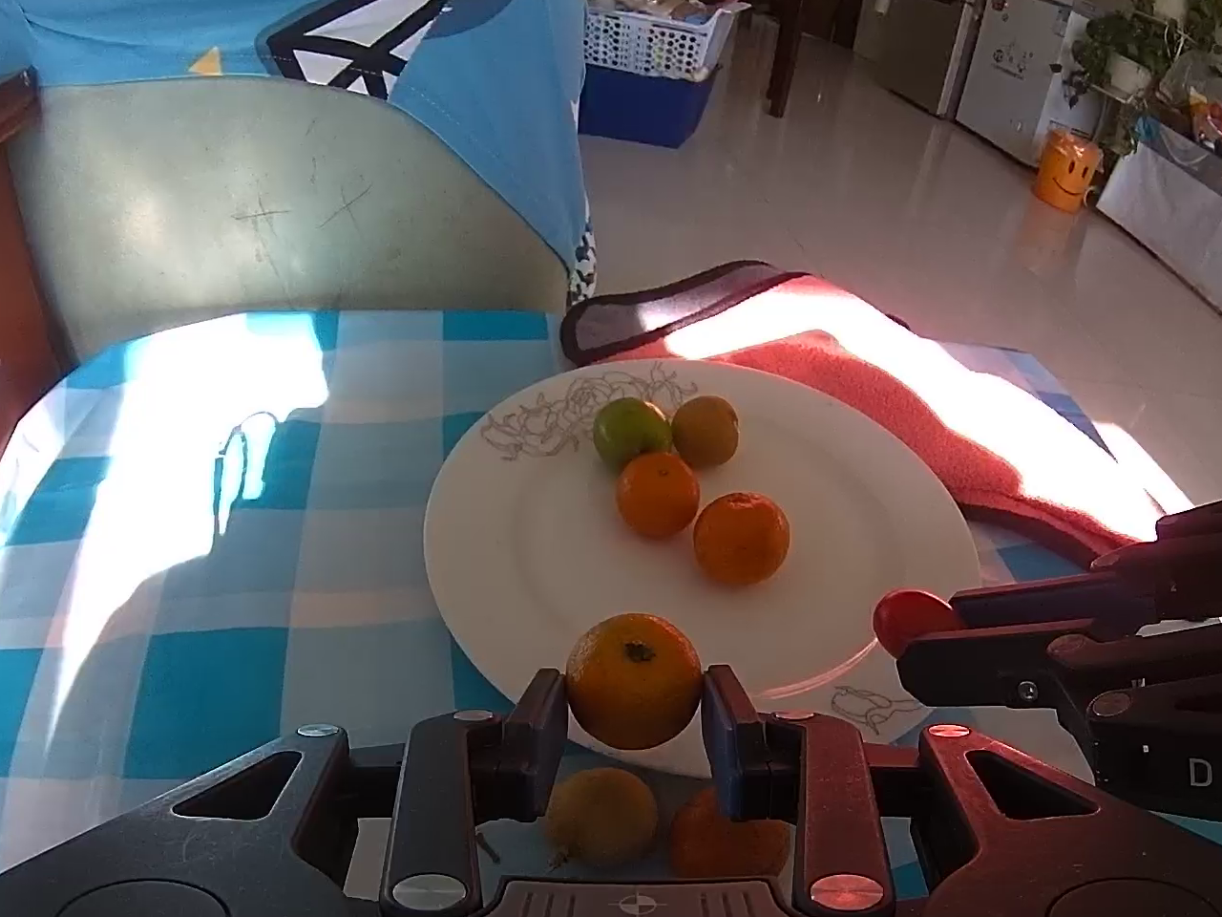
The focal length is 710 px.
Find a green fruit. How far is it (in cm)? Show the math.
Location: (630, 428)
Endpoints: (595, 445), (663, 415)
Size in the image = √((663 - 595)² + (445 - 415)²) = 74 px
True size ≈ 2.8 cm
Distance = focal length × true size / size in the image = 710 × 2.8 / 74 = 26.9 cm
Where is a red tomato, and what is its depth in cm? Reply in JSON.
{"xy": [906, 613], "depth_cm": 17.1}
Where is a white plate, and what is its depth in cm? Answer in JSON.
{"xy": [535, 558], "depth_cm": 24.4}
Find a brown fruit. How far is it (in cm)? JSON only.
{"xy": [710, 846], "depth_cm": 16.3}
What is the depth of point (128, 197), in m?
0.275
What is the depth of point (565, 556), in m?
0.248
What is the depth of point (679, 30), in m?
1.356
